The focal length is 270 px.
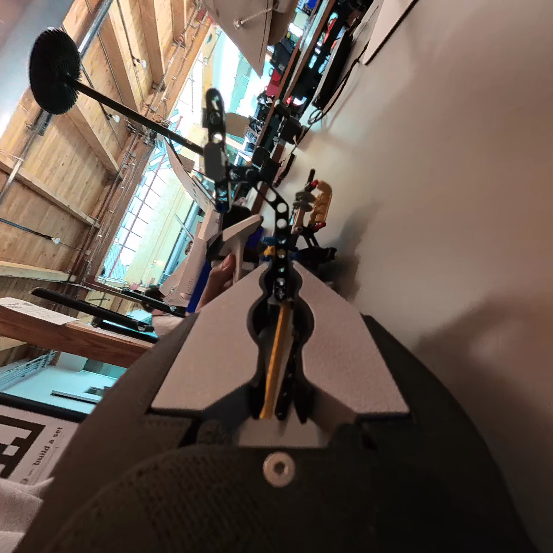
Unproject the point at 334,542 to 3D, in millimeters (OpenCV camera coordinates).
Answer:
(9, 42, 40)

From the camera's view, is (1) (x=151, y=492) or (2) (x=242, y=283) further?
(2) (x=242, y=283)

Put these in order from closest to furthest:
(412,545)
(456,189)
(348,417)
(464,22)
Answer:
(412,545), (348,417), (456,189), (464,22)

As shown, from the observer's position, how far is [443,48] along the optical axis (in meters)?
0.206

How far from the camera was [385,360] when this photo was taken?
0.248 ft

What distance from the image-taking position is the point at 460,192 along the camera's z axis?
0.133m

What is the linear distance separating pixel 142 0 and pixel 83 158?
9.354 ft

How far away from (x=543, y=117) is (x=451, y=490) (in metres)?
0.144

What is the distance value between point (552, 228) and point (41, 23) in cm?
320.9

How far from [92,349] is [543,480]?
2.178 meters

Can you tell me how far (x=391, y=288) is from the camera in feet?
0.502

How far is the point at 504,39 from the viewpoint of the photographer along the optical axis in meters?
0.148

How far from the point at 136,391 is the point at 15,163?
4414 mm

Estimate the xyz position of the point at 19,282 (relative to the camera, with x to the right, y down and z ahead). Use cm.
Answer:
(-424.1, 11.6, 448.2)

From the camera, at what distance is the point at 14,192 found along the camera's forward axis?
3.679 metres

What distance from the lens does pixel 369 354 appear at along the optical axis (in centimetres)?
7.7

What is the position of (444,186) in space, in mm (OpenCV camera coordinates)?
(93, -49, 146)

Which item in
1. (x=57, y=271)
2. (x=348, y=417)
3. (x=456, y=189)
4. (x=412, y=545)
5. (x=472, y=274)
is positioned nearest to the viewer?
(x=412, y=545)

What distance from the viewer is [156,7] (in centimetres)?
486.2

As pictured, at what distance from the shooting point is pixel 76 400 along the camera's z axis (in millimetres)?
4610

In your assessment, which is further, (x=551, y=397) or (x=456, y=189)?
(x=456, y=189)

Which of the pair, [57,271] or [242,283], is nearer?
[242,283]

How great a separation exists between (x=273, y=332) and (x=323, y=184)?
0.173m
